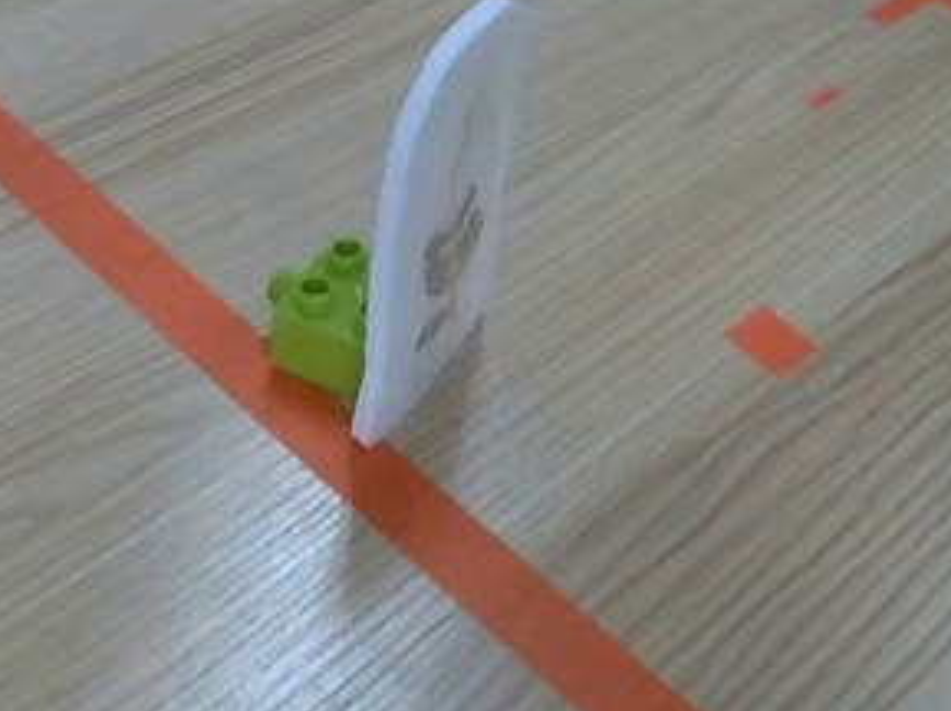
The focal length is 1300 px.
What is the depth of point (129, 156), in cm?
36.0
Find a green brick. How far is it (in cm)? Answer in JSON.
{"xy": [320, 317], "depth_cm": 30.5}
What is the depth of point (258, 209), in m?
0.352
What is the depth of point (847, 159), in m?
0.392
